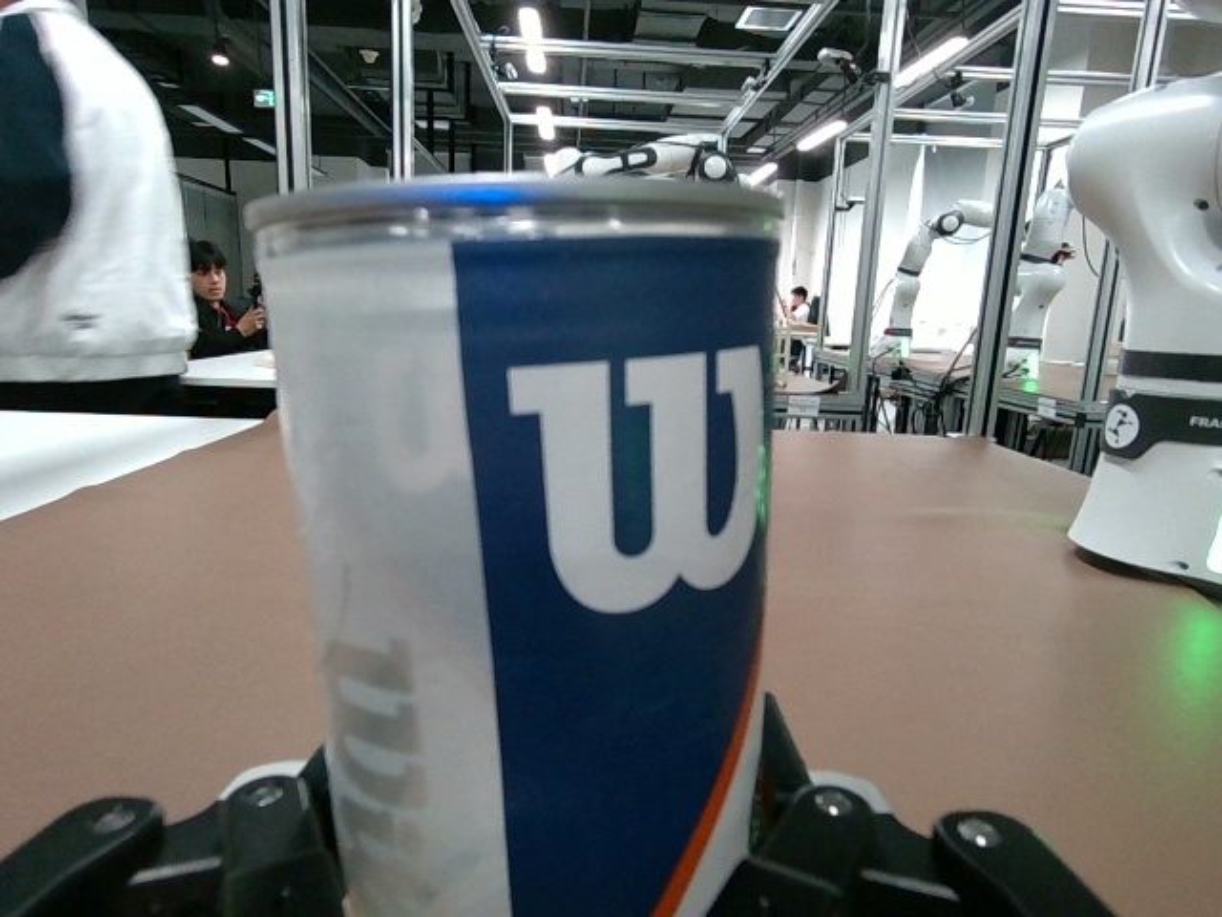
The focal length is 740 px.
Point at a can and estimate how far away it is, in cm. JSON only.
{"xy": [524, 363], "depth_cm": 8.3}
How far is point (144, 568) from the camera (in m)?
0.542
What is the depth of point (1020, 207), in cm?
115.2
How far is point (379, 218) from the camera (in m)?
0.082
